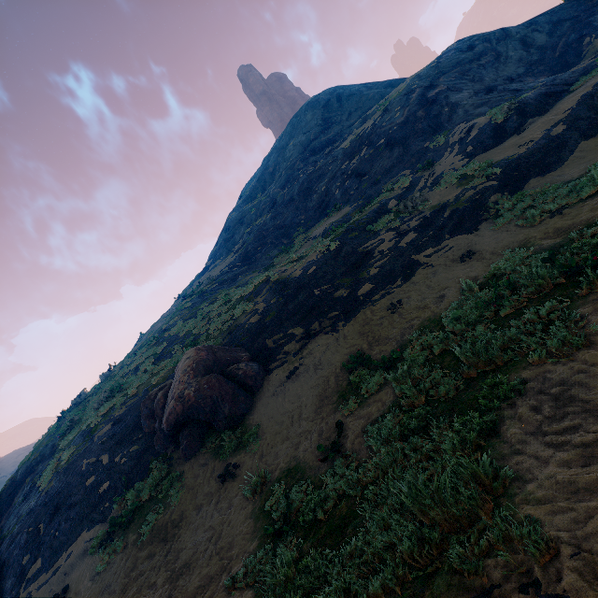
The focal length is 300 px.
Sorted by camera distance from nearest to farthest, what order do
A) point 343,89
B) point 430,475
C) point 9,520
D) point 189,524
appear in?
point 430,475
point 189,524
point 9,520
point 343,89

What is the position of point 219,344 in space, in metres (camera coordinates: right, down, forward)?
(-3.93, 2.23, 14.70)

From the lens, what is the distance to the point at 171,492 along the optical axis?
29.3 ft

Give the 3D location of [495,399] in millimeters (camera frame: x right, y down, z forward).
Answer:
(2496, 1275, 3795)

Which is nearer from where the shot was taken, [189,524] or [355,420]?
[355,420]

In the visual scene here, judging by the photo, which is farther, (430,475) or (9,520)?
(9,520)

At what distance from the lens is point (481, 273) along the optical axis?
26.5ft

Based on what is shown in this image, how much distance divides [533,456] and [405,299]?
24.3 feet

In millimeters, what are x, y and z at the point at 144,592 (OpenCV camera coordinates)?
(-3148, 5981, 6086)

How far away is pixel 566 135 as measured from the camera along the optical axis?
11.0 meters

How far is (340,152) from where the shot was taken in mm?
27047

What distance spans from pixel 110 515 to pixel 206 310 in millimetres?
12042

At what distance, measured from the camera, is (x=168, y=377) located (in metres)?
14.8

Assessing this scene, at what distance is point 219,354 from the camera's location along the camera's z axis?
12.1m

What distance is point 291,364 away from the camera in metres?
10.6

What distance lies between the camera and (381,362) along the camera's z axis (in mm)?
7516

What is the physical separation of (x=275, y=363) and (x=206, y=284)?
17325mm

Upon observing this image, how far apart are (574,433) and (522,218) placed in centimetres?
864

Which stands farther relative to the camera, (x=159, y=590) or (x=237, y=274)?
(x=237, y=274)

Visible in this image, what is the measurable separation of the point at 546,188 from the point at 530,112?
7.36 meters

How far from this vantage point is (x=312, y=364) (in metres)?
9.86

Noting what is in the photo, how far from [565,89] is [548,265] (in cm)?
1529

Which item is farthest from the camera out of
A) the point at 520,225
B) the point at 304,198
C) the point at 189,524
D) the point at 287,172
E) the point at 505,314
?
the point at 287,172
